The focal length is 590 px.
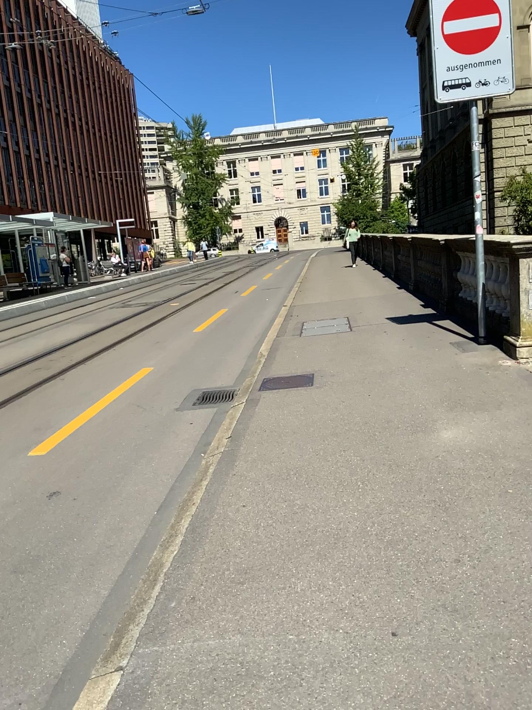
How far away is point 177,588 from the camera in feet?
8.16

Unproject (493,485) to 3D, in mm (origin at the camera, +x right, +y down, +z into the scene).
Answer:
(1150, 673, 3004)

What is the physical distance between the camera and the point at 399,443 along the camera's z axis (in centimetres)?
369

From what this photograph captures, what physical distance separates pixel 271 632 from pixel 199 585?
1.55ft

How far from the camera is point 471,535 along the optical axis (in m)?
2.56

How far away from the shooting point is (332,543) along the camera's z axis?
2635mm

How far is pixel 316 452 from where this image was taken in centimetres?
376

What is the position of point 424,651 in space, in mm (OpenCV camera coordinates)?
(508, 967, 1913)

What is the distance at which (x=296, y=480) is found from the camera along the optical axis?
3373 millimetres

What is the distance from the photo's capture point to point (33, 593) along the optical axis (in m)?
2.70

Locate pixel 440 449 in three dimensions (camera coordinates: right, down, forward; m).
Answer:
(1.03, 0.57, 3.52)

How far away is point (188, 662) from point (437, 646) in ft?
2.74

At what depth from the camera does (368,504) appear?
2943 millimetres

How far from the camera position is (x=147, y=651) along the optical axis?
2.10 m

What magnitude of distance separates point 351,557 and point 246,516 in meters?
0.70
